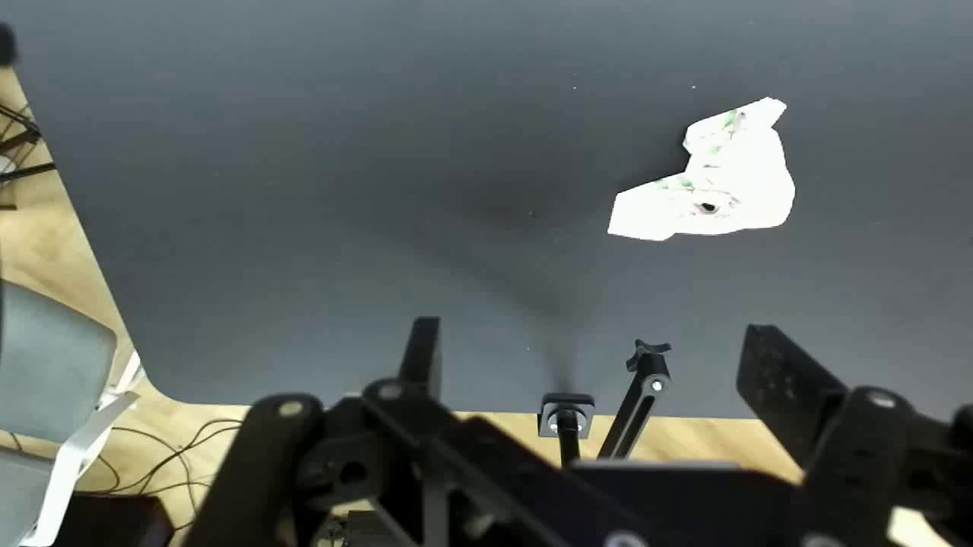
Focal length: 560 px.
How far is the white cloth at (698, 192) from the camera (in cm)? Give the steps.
Physical span ≈ 11.8 cm
Opposite edges: (691, 124), (703, 234)
Span in pixels = √((703 - 691)² + (234 - 124)²) = 111 px
Depth = focal length · physical span / span in pixels = 560 · 11.8 / 111 = 59.5 cm
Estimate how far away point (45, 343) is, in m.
1.242
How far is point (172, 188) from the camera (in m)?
0.651
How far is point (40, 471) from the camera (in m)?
1.293
